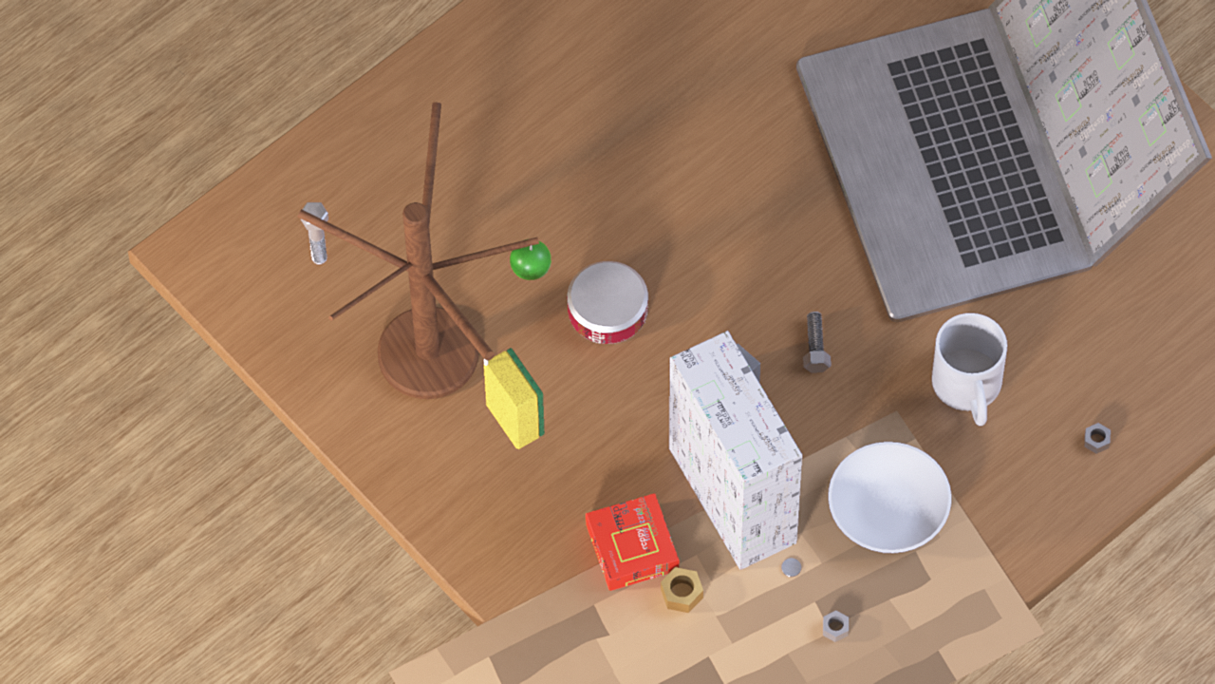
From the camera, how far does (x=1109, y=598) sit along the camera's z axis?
222.54 inches

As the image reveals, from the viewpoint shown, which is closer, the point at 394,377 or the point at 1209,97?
the point at 394,377

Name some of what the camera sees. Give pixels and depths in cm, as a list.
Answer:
- sponge [514, 398]: 472.4 cm
- nut [837, 618]: 482.3 cm

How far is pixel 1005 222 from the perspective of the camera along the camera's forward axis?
16.504ft

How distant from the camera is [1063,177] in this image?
16.558 feet

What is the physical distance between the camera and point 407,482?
4909mm

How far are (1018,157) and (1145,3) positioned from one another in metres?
0.229

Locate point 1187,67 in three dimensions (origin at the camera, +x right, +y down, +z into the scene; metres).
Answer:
(0.737, -0.348, 5.993)

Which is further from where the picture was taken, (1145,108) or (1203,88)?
(1203,88)

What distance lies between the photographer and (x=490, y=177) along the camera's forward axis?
5077mm

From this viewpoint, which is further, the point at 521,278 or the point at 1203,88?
the point at 1203,88

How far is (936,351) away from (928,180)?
24.7 cm

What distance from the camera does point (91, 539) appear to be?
5700 millimetres

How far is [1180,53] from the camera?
6003 millimetres

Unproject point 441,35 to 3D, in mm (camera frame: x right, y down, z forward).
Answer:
(-181, -335, 5160)

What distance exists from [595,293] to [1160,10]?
1336 mm

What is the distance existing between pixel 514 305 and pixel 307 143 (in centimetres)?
30.0

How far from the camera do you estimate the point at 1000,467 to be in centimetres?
491.1
